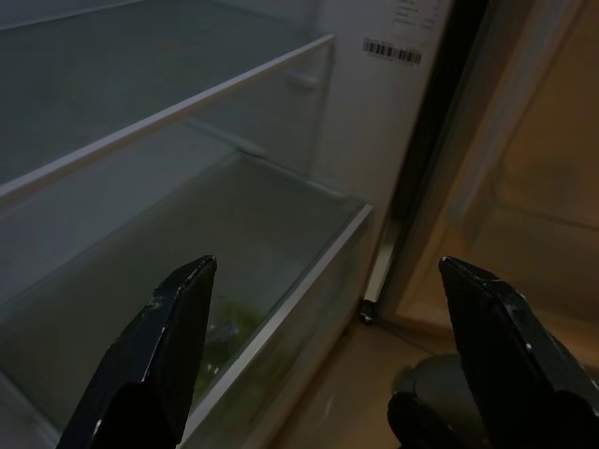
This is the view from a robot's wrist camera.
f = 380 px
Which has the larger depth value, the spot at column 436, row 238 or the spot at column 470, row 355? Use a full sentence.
As for the spot at column 436, row 238 and the spot at column 470, row 355, the farther away is the spot at column 436, row 238.
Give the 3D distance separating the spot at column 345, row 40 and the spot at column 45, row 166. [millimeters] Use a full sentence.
The real-world distance between the spot at column 345, row 40 and the spot at column 45, row 166 is approximately 343 millimetres.
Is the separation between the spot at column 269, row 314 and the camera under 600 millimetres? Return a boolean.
True
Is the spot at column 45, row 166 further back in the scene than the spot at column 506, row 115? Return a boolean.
False
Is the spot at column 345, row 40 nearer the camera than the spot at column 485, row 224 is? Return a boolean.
True
